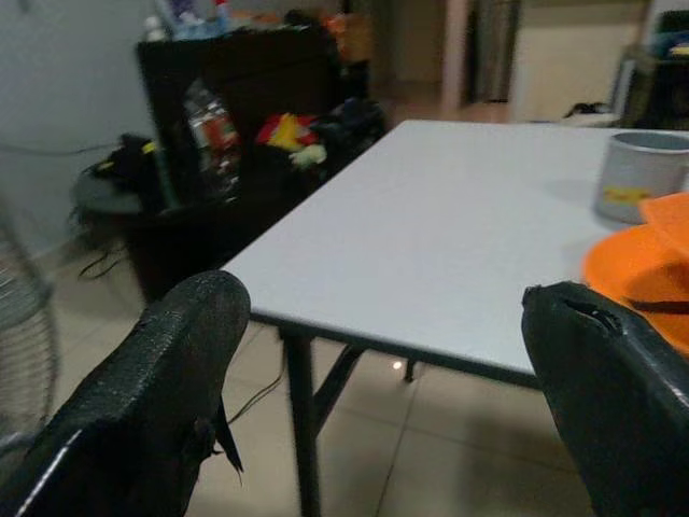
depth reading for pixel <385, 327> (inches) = 13.5
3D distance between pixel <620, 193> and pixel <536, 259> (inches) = 4.4
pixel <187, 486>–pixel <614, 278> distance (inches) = 13.6
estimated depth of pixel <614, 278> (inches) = 12.9
